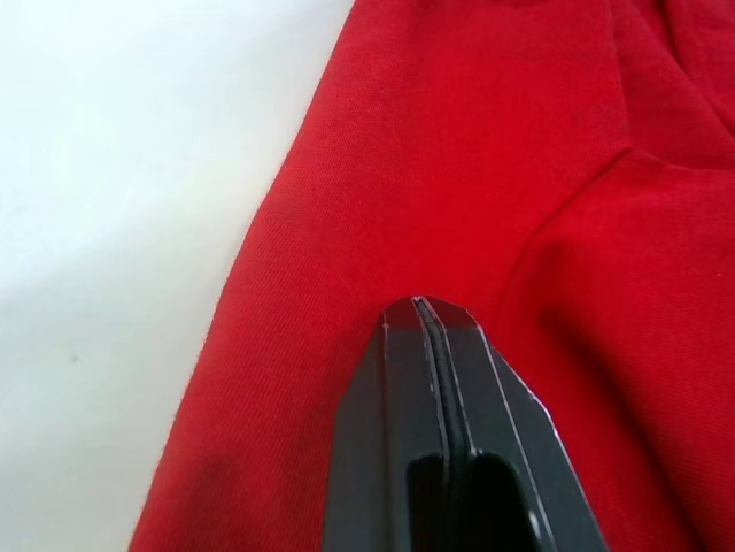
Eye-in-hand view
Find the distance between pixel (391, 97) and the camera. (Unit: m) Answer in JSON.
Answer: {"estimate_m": 0.116}
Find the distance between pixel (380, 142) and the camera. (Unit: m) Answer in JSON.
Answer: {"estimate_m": 0.110}
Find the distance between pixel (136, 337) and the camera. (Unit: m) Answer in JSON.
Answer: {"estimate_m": 0.101}
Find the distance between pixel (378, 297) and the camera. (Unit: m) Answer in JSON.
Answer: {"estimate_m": 0.095}
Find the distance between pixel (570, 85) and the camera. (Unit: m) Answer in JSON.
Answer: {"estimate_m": 0.126}
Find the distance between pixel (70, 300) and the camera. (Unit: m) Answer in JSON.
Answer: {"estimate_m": 0.112}
